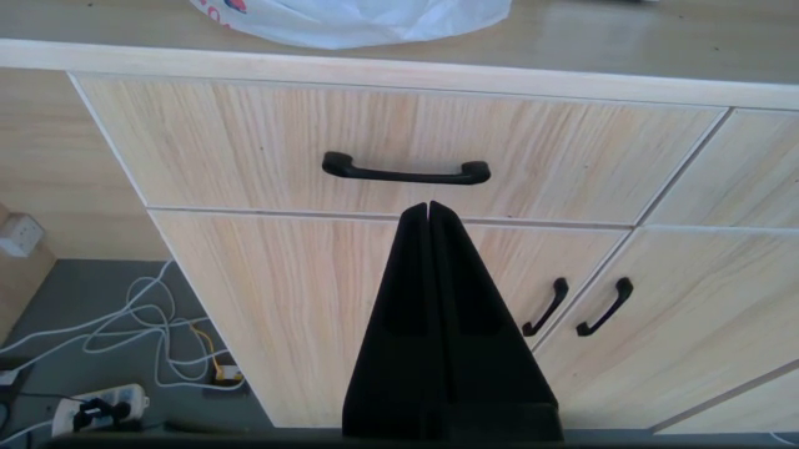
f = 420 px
Q: As the camera sees it, how much left or right, up or down, and forward or back does the drawer at pixel (222,144) need to travel to get to the bag at pixel (320,24)? Answer in cm.
A: right by 7.1 cm, up by 5.8 cm, back by 3.8 cm
Q: For a robot that picked up the power strip, which way would it carry it to reach the bag at pixel (320,24), left or right in the frame?
A: right
Q: compared to the power strip, is the drawer at pixel (222,144) farther from or closer to the camera?
A: closer
Q: In the image, to move the power strip to the drawer at pixel (222,144), is the direction down or up?
A: up
